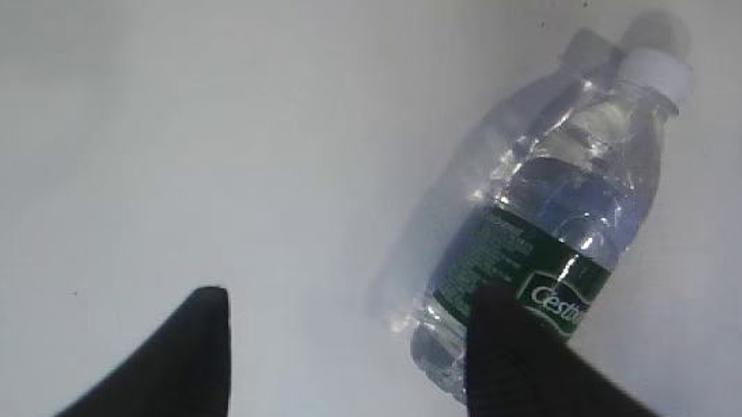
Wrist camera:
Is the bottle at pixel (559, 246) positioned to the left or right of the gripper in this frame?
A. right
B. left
A
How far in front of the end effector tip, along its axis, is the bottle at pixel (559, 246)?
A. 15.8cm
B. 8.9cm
A
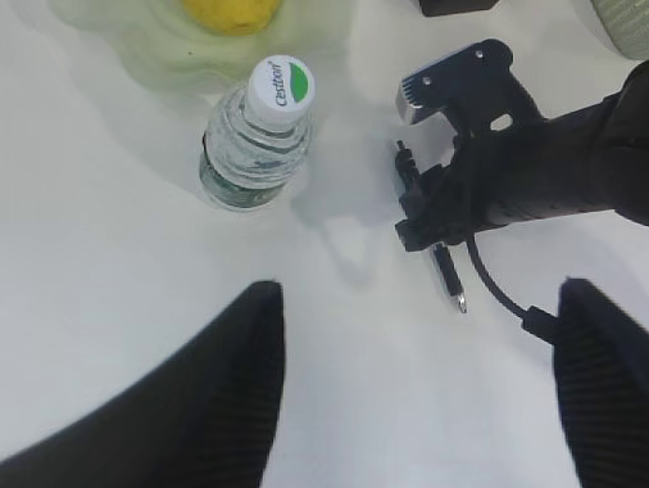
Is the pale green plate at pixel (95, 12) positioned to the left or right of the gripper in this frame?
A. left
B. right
A
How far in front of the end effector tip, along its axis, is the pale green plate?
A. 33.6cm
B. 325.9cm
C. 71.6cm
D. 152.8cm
A
